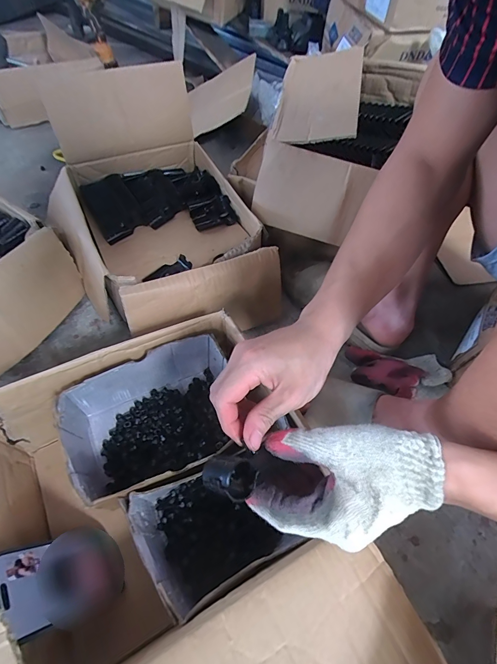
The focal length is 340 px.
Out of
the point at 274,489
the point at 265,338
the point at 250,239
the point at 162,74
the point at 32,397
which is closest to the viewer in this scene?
the point at 274,489

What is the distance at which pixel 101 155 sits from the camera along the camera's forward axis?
663 mm

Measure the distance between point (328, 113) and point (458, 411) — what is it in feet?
1.789

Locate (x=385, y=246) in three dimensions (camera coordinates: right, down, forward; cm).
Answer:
(13.7, -8.5, 33.6)

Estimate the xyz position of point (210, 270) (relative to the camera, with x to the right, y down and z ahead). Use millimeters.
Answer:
(-59, -94, 520)

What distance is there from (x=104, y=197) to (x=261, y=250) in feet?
1.121

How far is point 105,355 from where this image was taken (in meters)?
0.428

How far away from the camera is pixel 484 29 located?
0.257 m

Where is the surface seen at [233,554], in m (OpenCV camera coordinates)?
(-0.017, 0.253, 0.384)

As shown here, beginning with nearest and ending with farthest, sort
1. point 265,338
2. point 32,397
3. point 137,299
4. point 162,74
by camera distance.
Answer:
point 265,338
point 32,397
point 137,299
point 162,74

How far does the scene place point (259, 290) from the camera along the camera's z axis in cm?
56.4

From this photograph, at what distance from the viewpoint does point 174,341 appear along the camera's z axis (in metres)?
0.450

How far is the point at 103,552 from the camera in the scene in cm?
36.7

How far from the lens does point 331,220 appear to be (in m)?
0.598

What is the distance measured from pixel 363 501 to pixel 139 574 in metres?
0.307

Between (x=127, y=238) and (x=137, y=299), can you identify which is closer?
(x=137, y=299)

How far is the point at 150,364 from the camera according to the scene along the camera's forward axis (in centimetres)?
45.3

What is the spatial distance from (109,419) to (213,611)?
28.5 centimetres

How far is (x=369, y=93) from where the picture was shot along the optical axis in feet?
2.298

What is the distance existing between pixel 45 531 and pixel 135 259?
413mm

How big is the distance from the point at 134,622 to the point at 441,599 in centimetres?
35.9

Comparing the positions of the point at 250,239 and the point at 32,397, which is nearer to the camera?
the point at 32,397

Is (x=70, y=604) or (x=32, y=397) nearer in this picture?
(x=70, y=604)
